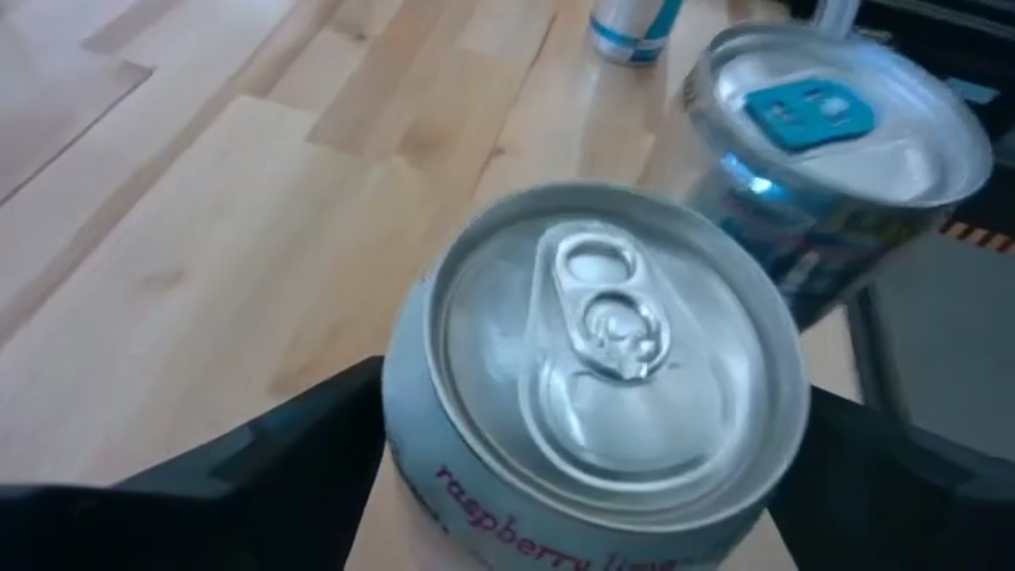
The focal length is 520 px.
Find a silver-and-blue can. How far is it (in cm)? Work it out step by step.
Location: (833, 151)
Edges: (719, 33), (907, 244)
Size in pixels = √((907 - 719)² + (244 - 33)²) = 283 px
Real size ≈ 5.2 cm
Distance from the camera = focal length · real size / size in pixels = 520 · 5.2 / 283 = 9.6 cm
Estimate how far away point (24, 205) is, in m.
0.207
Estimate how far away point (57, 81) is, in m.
0.247
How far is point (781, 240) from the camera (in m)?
0.090
